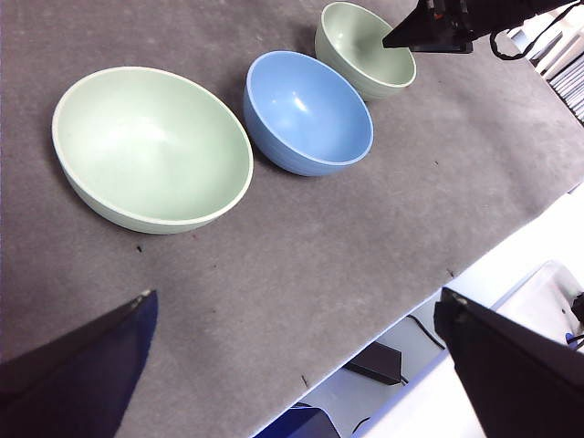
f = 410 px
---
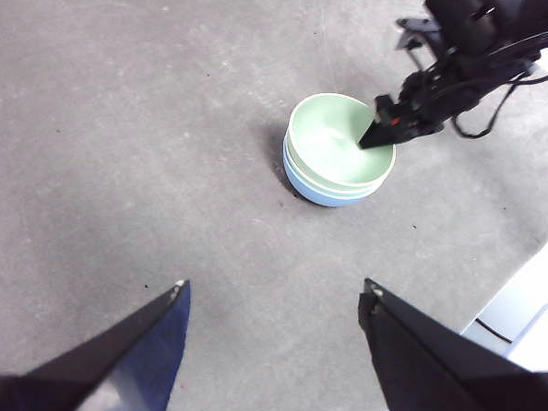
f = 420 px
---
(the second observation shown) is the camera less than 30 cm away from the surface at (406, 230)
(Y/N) N
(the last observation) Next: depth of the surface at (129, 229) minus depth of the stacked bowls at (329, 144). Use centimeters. about -10.6 cm
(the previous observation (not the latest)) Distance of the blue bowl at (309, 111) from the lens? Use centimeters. about 46.1 cm
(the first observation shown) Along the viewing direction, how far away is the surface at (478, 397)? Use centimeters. about 6.7 cm
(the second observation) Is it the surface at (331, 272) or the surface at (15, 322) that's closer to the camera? the surface at (15, 322)
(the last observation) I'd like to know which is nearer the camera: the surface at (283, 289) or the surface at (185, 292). the surface at (185, 292)
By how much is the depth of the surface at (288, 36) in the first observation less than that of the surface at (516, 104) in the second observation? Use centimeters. 22.7 cm
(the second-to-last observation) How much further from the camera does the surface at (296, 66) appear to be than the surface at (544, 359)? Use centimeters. about 36.2 cm
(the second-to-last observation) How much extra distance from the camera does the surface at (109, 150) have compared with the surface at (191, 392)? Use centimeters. about 23.3 cm
